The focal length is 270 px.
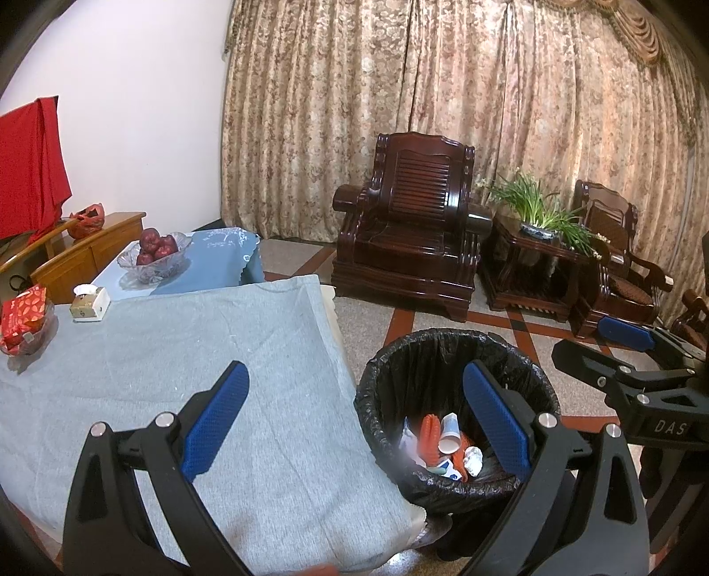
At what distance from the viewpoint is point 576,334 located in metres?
1.33

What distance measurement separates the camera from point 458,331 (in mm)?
508

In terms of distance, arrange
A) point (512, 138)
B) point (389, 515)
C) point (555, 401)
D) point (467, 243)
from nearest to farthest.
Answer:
point (389, 515)
point (555, 401)
point (467, 243)
point (512, 138)

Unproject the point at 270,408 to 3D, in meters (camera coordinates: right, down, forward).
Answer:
(-0.128, 0.175, 0.364)

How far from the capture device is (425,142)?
5.561 feet

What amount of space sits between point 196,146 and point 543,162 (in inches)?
112.91

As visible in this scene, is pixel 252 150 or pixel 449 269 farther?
pixel 252 150

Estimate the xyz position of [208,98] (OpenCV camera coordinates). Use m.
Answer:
(-1.358, -1.773, 1.763)

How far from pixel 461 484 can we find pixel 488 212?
1.26 meters

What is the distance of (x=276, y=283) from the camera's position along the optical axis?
646 millimetres

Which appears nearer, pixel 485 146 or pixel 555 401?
pixel 555 401

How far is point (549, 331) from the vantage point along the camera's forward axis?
4.544 ft

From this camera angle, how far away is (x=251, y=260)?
116.8 cm

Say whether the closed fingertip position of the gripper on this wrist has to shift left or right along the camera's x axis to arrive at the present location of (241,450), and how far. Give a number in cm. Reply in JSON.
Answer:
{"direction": "left", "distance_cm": 15.4}

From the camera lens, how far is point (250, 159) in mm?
2176

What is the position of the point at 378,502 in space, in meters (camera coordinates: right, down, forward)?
(0.026, 0.250, 0.250)

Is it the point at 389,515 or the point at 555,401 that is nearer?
the point at 389,515

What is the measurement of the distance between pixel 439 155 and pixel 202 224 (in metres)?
2.14

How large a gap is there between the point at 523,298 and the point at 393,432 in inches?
55.69

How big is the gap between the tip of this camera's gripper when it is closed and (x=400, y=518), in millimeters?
257

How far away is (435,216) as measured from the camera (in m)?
1.79

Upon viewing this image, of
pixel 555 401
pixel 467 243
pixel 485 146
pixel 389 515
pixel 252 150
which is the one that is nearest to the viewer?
pixel 389 515

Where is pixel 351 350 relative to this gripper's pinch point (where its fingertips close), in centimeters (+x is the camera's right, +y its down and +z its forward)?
(-2.2, 23.7, 110.0)

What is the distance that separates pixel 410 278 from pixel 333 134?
140.4 centimetres

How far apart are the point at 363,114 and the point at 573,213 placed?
1813mm

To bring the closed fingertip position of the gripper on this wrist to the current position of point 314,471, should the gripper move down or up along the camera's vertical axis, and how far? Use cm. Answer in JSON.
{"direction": "down", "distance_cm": 19.2}

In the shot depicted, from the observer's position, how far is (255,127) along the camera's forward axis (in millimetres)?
2028
